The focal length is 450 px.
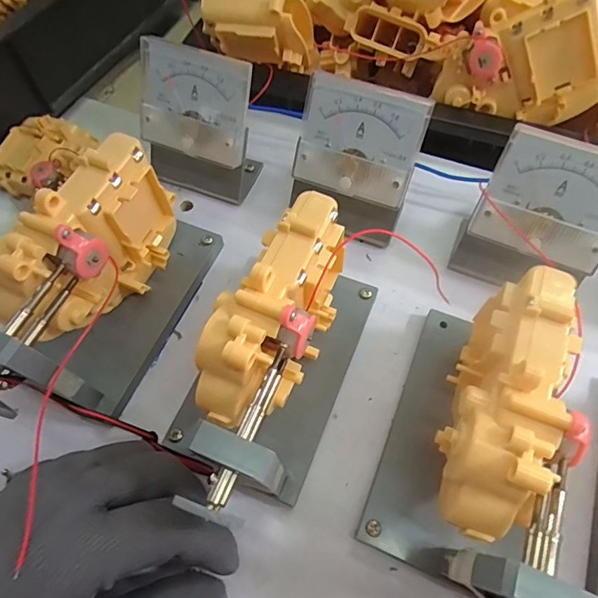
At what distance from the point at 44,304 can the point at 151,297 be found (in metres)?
0.08

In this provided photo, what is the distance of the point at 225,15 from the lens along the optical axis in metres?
0.28

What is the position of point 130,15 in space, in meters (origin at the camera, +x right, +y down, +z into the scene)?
(-0.175, -0.295, 0.463)

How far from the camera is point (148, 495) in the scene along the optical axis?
0.17 meters

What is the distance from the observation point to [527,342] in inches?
6.28

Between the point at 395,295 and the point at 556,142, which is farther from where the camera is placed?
the point at 395,295

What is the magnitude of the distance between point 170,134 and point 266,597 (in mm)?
245

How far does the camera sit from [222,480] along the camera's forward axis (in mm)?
143

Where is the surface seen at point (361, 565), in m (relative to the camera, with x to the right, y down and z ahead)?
(0.028, 0.117, 0.196)

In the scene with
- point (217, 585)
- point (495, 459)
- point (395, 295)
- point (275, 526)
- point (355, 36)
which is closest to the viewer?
point (495, 459)

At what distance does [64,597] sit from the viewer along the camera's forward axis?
145 millimetres

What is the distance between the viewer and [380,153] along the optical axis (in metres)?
0.24

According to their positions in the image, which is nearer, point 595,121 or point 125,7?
point 595,121

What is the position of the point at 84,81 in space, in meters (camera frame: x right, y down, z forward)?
(-0.207, -0.211, 0.431)

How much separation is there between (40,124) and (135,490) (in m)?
0.33

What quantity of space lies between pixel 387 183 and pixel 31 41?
0.34 metres

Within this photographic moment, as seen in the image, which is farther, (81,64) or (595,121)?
(81,64)

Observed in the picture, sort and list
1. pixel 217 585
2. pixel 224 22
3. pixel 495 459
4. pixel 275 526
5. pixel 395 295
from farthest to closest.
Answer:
pixel 224 22 > pixel 395 295 > pixel 275 526 > pixel 217 585 > pixel 495 459

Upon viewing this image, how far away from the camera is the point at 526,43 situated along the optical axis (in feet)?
0.87

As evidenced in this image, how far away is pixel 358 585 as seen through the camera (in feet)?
0.63

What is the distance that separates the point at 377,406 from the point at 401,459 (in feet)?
0.10

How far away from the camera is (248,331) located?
0.16m

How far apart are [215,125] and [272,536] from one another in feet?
0.71
